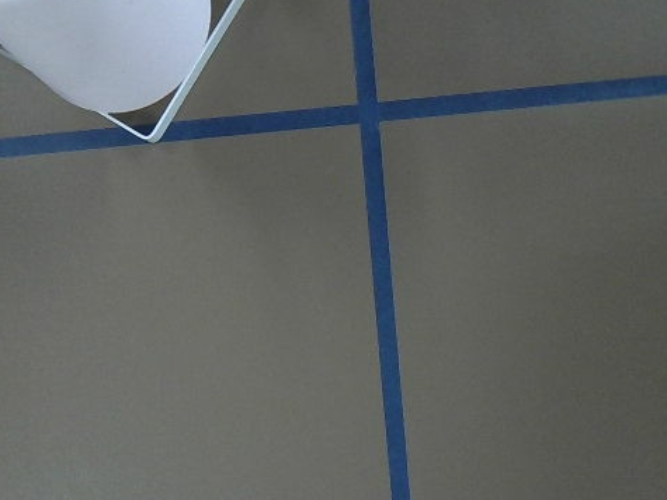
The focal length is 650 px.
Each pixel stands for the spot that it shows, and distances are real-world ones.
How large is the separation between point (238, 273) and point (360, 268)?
64 mm

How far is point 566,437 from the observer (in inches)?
13.72

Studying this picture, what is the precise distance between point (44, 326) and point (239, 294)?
0.344 feet

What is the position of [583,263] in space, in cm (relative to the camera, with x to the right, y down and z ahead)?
(12.9, 0.7, 34.5)

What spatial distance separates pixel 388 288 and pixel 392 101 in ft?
0.315

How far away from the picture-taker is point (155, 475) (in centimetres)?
34.3

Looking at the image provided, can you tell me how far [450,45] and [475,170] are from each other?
65 millimetres

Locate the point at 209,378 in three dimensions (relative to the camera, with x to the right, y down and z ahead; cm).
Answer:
(-6.5, 6.8, 34.1)

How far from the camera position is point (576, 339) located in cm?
34.6

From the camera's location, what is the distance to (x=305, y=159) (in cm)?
33.9

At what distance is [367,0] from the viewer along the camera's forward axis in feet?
1.103

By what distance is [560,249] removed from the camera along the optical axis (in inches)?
13.55

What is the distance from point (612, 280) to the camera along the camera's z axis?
346mm

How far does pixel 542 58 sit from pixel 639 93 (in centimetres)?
5.3

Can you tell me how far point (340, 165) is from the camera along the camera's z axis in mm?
339

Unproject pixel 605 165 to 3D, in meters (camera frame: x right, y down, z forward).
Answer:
(0.139, -0.043, 0.343)

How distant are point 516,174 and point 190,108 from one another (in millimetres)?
171

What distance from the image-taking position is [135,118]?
0.333 metres
